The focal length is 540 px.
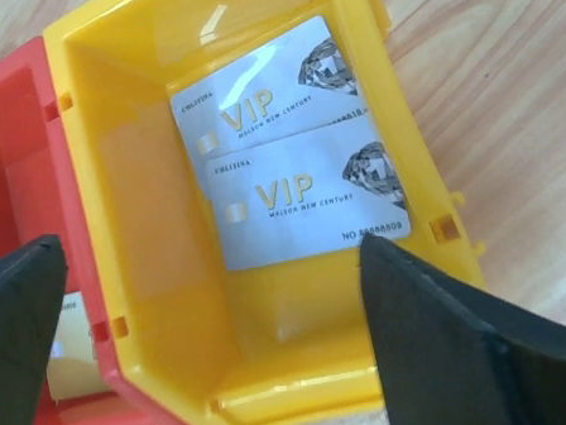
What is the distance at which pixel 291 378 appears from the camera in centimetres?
20.3

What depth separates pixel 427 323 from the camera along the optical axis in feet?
0.351

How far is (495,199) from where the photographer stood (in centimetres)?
22.5

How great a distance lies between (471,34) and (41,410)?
27.7 cm

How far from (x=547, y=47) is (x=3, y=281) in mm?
211

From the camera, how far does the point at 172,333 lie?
0.686 feet

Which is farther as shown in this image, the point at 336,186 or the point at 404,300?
the point at 336,186

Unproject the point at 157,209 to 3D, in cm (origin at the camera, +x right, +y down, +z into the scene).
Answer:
(-5.4, -0.1, 22.6)

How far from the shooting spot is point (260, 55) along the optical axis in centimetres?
25.5

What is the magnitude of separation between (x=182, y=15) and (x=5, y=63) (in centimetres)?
7.9

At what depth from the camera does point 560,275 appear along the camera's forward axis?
0.712ft

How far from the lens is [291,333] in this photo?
0.247 m

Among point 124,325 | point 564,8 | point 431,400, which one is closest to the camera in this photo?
point 431,400

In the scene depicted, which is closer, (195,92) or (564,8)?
(564,8)

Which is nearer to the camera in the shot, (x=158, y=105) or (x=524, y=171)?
(x=524, y=171)

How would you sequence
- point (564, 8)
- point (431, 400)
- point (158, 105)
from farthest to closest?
point (158, 105) > point (564, 8) > point (431, 400)

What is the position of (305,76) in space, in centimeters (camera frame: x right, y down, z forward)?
(0.9, -6.2, 24.8)

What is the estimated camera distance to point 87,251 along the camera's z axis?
0.644 feet

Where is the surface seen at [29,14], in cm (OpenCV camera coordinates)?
(-15.8, -12.3, 31.4)

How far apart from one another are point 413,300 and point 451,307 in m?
0.016

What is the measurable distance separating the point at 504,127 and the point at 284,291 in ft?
0.372

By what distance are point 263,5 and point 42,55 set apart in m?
0.095

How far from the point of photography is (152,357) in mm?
193
